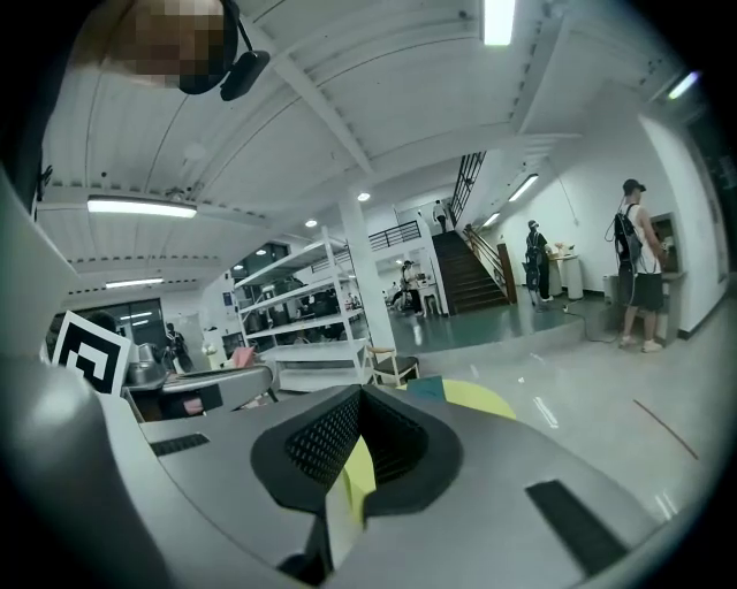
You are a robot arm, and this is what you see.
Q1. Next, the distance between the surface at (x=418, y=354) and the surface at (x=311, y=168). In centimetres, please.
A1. 266.4 cm

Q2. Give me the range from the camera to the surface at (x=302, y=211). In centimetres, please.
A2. 225.9 cm

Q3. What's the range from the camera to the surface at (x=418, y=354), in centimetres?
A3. 205.8 cm

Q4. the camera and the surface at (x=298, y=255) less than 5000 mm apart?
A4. Yes

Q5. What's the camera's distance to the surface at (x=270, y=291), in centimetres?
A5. 231.5 cm

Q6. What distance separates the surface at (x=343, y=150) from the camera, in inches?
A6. 64.1 in

